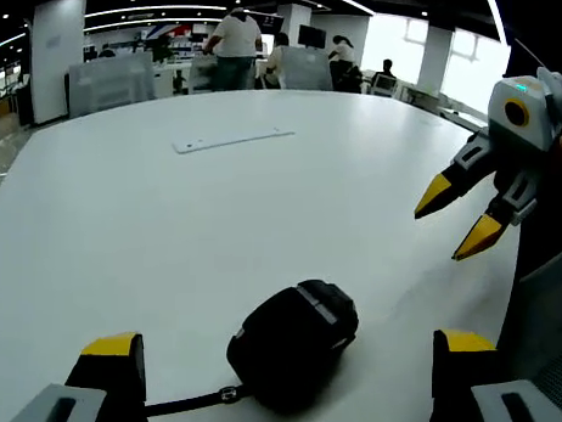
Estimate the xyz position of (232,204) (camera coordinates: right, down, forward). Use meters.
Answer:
(-0.066, -0.008, 0.350)

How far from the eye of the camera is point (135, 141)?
51.5 centimetres

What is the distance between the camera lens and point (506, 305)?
0.224 m

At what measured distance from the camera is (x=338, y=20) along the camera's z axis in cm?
554.9

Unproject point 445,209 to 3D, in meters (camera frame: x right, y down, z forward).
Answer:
(0.301, -0.002, 0.404)

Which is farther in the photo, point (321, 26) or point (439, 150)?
point (321, 26)

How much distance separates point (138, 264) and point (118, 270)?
0.95 inches

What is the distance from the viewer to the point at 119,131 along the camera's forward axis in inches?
22.32

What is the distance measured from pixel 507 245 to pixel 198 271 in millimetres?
500

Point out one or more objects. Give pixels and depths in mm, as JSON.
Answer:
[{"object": "tape measure", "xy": [292, 343], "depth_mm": 127}]

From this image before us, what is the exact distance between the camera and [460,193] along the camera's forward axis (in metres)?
0.209

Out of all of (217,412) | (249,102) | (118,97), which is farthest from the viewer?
(118,97)

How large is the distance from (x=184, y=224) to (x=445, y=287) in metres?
0.329

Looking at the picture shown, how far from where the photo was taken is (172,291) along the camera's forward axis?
8.86 inches

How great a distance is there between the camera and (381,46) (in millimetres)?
5120

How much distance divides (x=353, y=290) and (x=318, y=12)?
8.144 metres

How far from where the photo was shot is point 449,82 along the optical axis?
4222mm

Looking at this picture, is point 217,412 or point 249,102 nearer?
point 217,412
